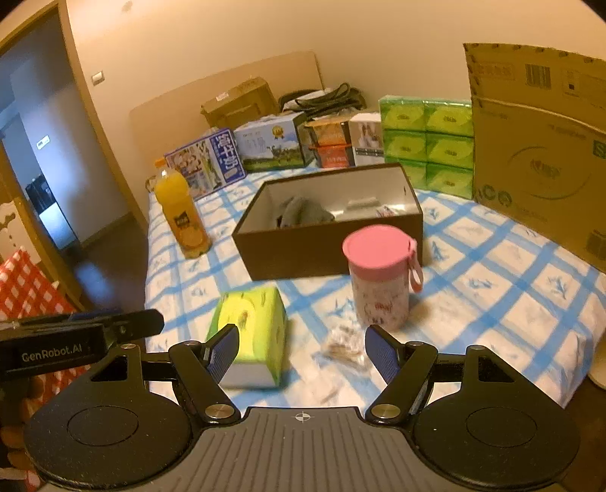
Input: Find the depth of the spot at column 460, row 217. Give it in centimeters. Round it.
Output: 58
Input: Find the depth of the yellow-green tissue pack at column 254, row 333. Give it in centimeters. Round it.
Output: 36
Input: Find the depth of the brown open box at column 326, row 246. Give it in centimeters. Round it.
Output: 49
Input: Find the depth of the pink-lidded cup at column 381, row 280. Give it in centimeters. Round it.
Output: 35
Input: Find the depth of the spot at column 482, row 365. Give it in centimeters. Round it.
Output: 8
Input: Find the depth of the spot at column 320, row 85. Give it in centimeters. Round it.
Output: 181
